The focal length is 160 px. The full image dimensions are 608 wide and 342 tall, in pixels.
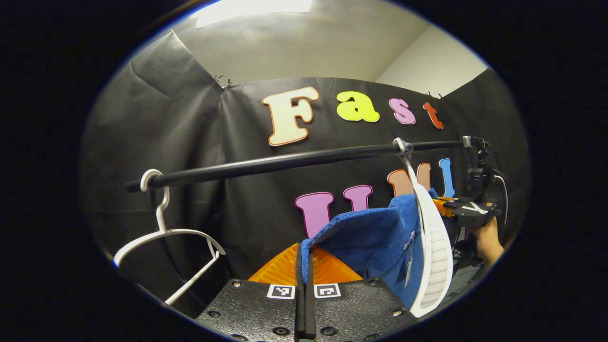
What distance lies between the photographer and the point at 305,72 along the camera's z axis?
147.5 cm

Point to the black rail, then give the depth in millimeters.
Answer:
(266, 164), 142 millimeters

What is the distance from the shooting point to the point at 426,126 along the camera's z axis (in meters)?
0.690

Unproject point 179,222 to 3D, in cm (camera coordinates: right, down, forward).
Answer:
(-31.1, 14.1, 26.7)

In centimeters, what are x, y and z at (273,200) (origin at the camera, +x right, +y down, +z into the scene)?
(-11.0, 11.7, 54.9)

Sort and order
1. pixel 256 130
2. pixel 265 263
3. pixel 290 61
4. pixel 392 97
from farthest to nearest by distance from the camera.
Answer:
pixel 290 61 > pixel 392 97 > pixel 256 130 > pixel 265 263

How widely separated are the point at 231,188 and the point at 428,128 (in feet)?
3.766

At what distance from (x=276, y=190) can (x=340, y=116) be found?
45.7cm

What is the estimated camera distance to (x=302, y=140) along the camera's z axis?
58.8cm

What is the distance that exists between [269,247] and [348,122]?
673 millimetres

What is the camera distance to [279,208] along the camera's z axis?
547 mm

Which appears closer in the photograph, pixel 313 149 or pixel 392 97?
pixel 313 149

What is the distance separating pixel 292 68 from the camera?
4.540 feet

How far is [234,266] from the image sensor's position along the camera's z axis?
434 millimetres

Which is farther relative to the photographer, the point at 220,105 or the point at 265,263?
the point at 220,105

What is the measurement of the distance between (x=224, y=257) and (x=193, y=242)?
0.194 metres

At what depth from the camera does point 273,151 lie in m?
0.577

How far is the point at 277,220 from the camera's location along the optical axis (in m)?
0.535
